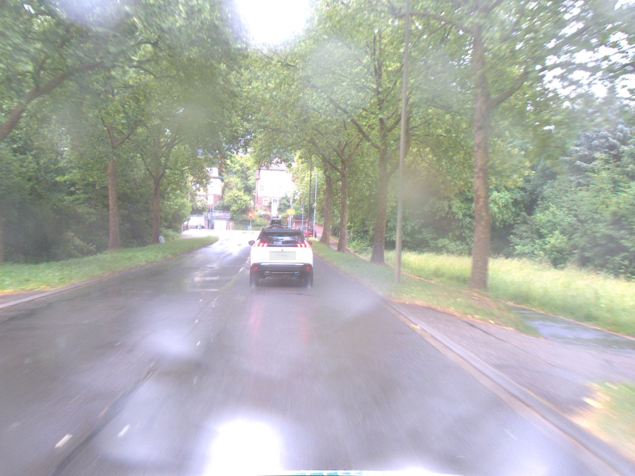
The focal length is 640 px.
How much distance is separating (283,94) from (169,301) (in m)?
14.6

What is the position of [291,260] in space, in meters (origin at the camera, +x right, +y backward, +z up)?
(-0.70, -16.85, -0.55)

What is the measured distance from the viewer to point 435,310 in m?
13.2

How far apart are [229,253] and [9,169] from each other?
17637 millimetres

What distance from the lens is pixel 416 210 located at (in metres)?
68.7

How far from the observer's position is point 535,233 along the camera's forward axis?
56302 mm

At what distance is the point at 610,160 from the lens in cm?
5284

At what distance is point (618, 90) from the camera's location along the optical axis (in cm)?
1931

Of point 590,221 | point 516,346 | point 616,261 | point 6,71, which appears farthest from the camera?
point 590,221

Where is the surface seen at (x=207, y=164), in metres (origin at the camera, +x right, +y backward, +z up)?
(-10.07, -58.47, 6.38)

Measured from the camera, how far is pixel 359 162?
46.2 metres

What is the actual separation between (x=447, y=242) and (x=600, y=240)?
75.8 feet

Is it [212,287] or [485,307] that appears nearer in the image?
[485,307]

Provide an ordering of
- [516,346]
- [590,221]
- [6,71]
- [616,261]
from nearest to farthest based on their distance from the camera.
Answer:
[516,346] < [6,71] < [616,261] < [590,221]

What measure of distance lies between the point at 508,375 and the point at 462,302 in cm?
743

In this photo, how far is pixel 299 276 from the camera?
17.0 metres

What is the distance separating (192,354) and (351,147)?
39.9 metres

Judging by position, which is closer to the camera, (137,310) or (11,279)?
(137,310)

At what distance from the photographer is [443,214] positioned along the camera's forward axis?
64.0m

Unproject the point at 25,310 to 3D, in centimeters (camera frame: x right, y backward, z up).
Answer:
(-530, -1156, -125)

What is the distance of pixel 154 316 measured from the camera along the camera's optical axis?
11.3m

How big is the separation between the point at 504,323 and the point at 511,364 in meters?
6.19

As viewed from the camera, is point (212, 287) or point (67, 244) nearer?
point (212, 287)
